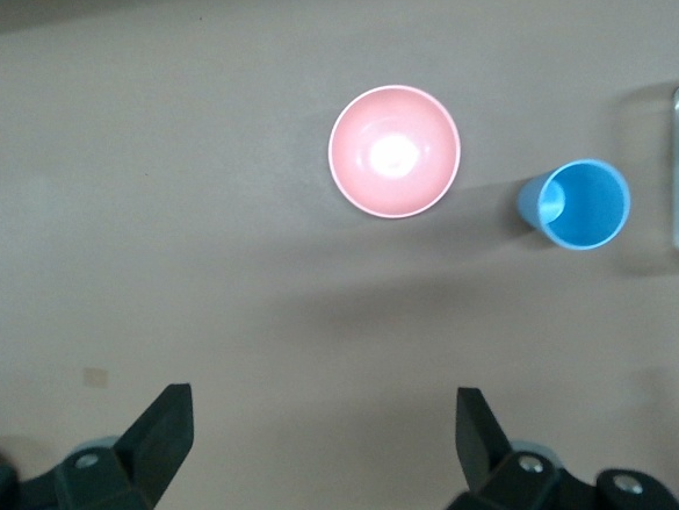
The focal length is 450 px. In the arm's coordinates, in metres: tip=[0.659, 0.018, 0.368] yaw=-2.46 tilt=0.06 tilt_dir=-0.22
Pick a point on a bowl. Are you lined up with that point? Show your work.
Bowl: at (395, 143)
Going straight down, the gripper lands at: (357, 261)
Gap right in the picture ≈ 0.045 m
Gap up in the picture ≈ 0.135 m
Picture right, in the arm's axes = (cos(yaw), sin(yaw)) = (cos(-2.46), sin(-2.46)) = (-0.777, -0.630)
Picture up, in the arm's axes = (-sin(yaw), cos(yaw)) = (0.630, -0.777)
Move = gap right · picture right + gap up · picture up = 0.045 · (-0.777, -0.630) + 0.135 · (0.630, -0.777) = (0.050, -0.133) m
Goal = tip + move = (0.659, 0.018) + (0.050, -0.133) = (0.709, -0.115) m
Length of the move = √(0.050² + (-0.133)²) = 0.142 m
Lined up (within 0.02 m)? 0.142 ≥ 0.02, so no
